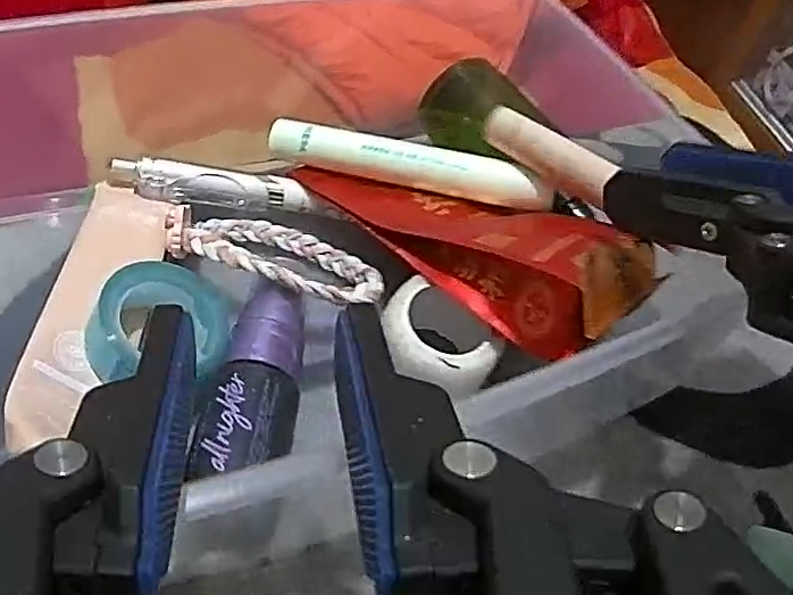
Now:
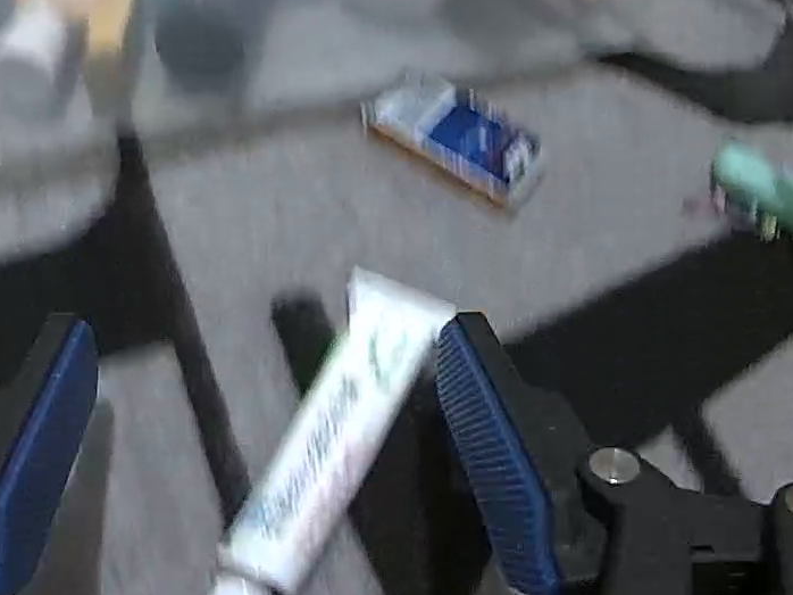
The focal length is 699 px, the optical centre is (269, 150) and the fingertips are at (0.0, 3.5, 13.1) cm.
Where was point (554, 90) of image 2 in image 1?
[590, 474]
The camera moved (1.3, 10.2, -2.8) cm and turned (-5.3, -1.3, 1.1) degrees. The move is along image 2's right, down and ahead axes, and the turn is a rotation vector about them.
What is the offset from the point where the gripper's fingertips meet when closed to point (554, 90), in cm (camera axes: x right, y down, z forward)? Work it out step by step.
In image 1: (590, 474)
Lens distortion: too large to triangulate
Depth by eye ≈ 22.0 cm
Right of the camera ≈ 9.6 cm
Down from the camera ≈ -2.0 cm
Offset = (right, down, depth) - fingertips = (9.6, -2.0, 22.0) - (0.0, 3.5, 13.1) = (9.6, -5.5, 8.9) cm
Would the fingertips close on that exact spot? no
